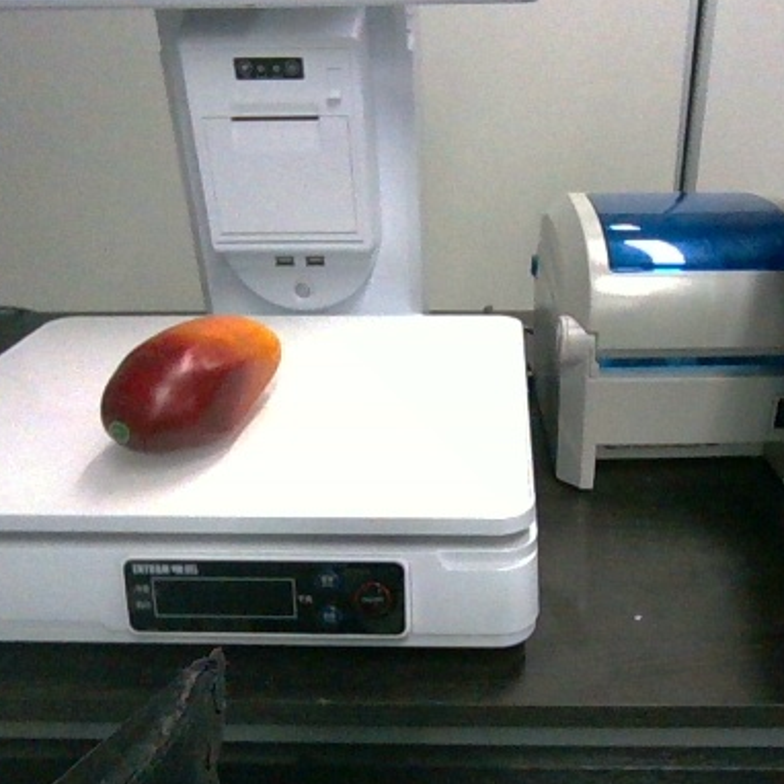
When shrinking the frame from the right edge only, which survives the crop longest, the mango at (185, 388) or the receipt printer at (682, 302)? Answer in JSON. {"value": "the mango"}
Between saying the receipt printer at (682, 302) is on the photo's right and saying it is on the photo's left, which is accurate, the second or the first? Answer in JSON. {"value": "the first"}
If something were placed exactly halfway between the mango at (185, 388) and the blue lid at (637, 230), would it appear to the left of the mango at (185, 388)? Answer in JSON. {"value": "no"}
